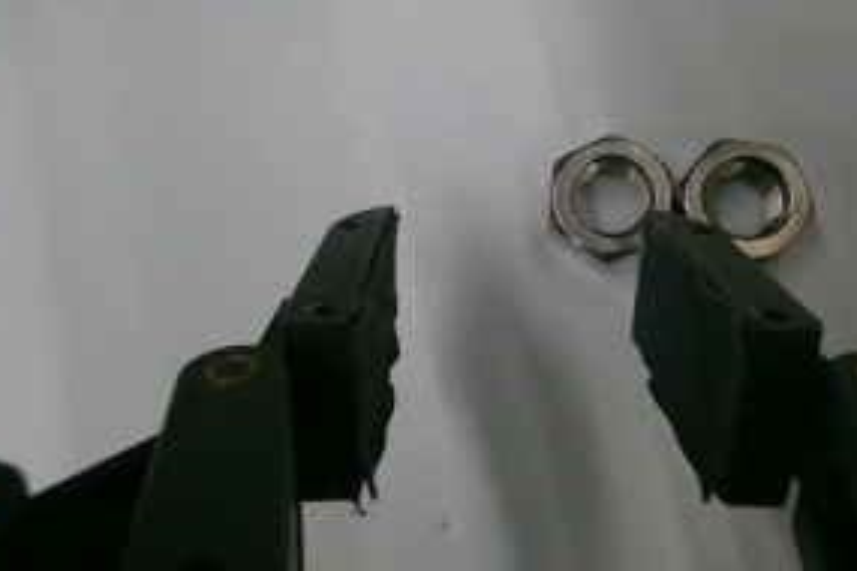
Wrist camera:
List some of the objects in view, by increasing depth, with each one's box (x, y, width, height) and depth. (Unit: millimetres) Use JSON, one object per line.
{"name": "metal hex nut", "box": [677, 138, 135, 123], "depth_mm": 118}
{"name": "metal hex nut", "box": [550, 135, 124, 129], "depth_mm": 124}

